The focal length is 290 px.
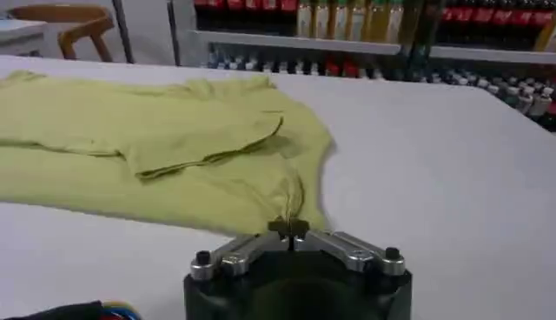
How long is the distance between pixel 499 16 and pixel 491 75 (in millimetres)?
325

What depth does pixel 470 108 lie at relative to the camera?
45.9 centimetres

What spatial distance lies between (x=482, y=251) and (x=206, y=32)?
4.099 ft

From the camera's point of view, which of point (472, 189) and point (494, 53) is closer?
point (472, 189)

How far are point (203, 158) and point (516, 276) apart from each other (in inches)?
11.13

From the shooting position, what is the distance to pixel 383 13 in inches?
44.41

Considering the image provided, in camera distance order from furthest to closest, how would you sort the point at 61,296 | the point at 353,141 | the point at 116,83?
the point at 116,83, the point at 353,141, the point at 61,296

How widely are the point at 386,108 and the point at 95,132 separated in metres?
0.404

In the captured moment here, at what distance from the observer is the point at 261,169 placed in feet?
0.967

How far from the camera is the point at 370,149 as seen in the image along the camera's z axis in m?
0.343

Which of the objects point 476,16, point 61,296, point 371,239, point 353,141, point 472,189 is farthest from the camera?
point 476,16

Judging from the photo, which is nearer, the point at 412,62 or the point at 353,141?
the point at 353,141

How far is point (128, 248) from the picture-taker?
210 millimetres

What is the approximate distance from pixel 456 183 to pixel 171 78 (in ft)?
1.549

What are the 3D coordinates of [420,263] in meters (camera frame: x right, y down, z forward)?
(0.102, 0.072, 0.209)

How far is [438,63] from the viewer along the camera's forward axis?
1368 millimetres

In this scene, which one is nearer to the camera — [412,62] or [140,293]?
[140,293]

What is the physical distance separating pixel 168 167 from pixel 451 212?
0.892 feet

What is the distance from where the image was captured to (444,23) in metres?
1.127

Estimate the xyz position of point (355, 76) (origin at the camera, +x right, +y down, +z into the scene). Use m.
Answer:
(0.333, -0.400, 1.286)

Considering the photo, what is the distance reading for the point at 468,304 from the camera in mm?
184

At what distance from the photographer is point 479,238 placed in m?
0.232

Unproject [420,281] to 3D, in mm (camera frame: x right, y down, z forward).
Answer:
(96, 80, 198)
